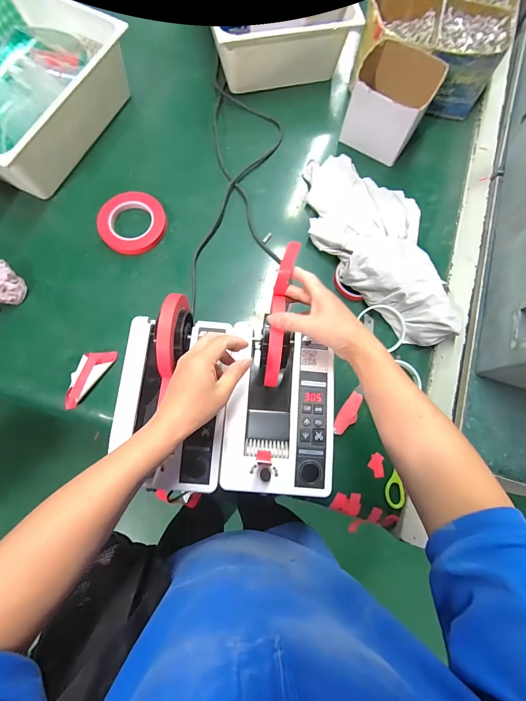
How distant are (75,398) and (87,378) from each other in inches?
1.39

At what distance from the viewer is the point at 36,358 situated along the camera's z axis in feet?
1.774

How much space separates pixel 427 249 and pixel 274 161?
0.350 meters

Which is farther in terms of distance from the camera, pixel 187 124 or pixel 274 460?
pixel 187 124

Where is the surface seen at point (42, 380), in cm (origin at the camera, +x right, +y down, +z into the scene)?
(-36.5, 4.9, 52.6)

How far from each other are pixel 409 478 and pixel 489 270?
50.3 centimetres

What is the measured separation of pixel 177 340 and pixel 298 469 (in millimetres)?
216

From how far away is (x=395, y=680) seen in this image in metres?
0.193

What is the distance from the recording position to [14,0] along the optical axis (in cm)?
61.8

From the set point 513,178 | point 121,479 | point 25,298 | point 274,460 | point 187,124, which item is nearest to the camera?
point 121,479

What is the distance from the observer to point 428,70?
0.586 metres

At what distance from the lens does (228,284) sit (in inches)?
23.42

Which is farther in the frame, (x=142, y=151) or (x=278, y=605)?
(x=142, y=151)

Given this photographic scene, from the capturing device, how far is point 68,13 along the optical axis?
22.81 inches

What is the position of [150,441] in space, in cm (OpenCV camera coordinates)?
(-9.8, 7.9, 27.7)

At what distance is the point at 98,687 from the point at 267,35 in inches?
36.77

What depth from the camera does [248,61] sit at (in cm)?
63.1

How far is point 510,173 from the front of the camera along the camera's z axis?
2.103ft

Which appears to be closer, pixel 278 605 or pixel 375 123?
pixel 278 605

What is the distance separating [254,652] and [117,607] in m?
0.176

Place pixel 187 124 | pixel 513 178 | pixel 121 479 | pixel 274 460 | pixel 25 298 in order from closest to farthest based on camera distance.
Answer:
pixel 121 479
pixel 274 460
pixel 25 298
pixel 513 178
pixel 187 124

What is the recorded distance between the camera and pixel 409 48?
0.582 metres

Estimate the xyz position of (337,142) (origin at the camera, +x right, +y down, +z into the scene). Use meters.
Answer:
(0.155, -0.431, 0.657)
